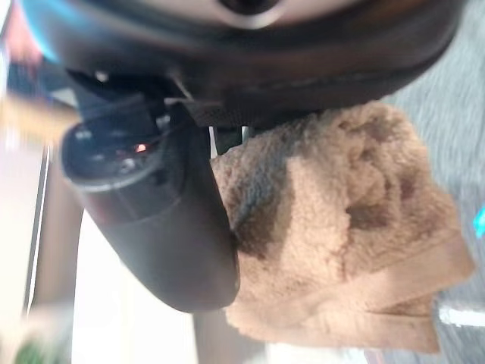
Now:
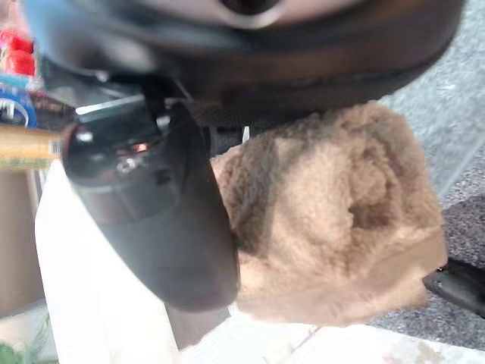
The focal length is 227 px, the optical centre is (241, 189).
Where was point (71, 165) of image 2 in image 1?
on the gripper
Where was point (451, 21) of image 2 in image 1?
on the gripper
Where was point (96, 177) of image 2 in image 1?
moved
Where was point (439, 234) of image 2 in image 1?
moved
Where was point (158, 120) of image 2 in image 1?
moved
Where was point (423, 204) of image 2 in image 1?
moved
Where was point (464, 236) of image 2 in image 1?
out of view
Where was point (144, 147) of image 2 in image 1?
moved
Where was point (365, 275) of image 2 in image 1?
moved
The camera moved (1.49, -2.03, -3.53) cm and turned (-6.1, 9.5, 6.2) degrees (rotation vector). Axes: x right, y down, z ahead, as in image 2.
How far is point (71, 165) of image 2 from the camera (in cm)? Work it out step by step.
Same point in image 1: it moves with the camera, so can't triangulate
Depth by eye ≈ 4.9 cm
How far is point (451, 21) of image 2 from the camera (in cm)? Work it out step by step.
Same point in image 1: it moves with the camera, so can't triangulate
Depth by eye ≈ 4.3 cm
